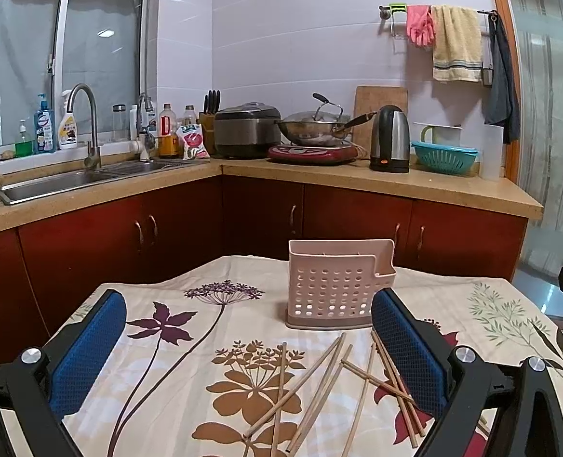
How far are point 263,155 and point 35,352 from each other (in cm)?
125.7

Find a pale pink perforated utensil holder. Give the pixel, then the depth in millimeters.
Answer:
[339, 283], 473 millimeters

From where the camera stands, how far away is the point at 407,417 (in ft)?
1.013

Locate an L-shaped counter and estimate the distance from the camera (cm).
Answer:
[417, 183], 81.9 cm

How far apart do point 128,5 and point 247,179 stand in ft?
4.557

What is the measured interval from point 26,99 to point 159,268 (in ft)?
3.531

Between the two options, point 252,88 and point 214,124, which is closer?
point 214,124

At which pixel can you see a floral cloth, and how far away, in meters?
(163, 360), 0.405 meters

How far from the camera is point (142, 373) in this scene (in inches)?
14.67

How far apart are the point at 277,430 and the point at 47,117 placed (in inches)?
52.99

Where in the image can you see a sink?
[66, 183]

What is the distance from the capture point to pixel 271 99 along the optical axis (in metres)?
1.561

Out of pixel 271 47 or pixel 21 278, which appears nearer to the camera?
pixel 21 278

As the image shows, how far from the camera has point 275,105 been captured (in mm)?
1556

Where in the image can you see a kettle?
(388, 138)

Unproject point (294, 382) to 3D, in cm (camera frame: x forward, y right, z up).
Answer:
(38.7, 2.4, -22.1)

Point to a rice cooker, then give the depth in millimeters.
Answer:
(246, 129), 1202 millimeters

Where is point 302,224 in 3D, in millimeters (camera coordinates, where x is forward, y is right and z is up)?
(1025, 74, 13)

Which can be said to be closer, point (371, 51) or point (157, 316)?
point (157, 316)

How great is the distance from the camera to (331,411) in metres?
0.336

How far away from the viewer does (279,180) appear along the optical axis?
1.025m

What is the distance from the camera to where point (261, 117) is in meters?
1.217

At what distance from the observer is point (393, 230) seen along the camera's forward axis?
85.9 cm
